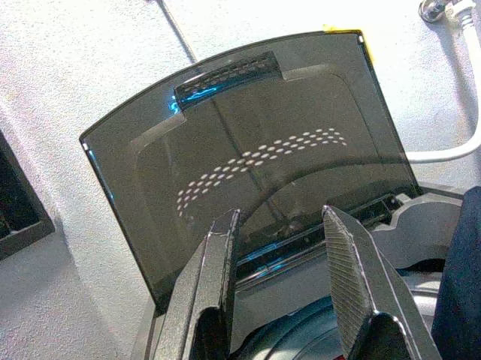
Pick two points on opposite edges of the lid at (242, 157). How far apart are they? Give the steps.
Physical size ≈ 42.9 cm
Opposite edges: (116, 215), (381, 94)
Size in the image = √((381 - 116)² + (215 - 94)²) = 291 px
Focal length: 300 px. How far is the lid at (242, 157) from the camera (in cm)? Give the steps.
Distance = focal length × physical size / size in the image = 300 × 42.9 / 291 = 44.2 cm
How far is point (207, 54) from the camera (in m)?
0.580
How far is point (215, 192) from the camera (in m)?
0.420
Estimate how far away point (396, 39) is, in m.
0.638
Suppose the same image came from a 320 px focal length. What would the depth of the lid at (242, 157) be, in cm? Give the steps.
Distance = focal length × physical size / size in the image = 320 × 42.9 / 291 = 47.2 cm
